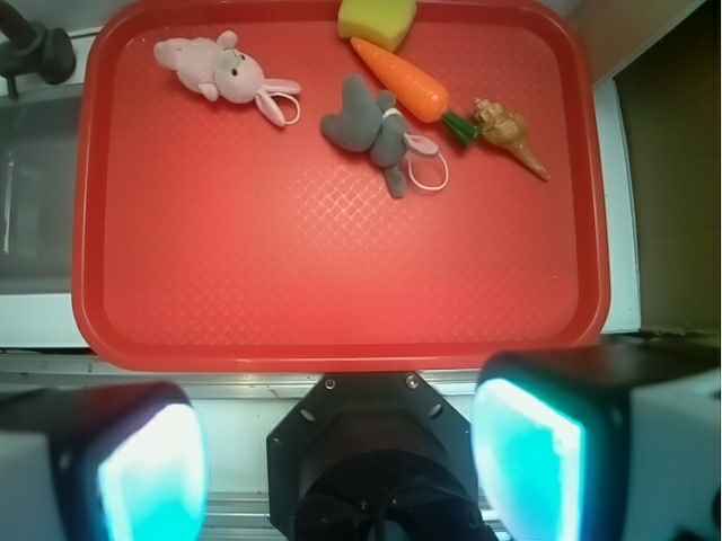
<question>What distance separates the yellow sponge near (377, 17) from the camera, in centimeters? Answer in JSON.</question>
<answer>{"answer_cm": 26.8}</answer>
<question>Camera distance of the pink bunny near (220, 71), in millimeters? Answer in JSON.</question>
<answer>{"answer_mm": 256}</answer>
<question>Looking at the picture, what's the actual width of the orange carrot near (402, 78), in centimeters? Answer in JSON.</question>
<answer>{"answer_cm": 2.5}</answer>
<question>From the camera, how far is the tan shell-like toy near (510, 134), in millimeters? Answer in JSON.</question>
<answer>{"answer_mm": 270}</answer>
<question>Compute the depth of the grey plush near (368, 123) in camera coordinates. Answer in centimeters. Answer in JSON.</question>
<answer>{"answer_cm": 25.1}</answer>
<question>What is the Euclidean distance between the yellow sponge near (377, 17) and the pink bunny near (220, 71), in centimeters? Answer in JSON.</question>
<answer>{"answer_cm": 12.3}</answer>
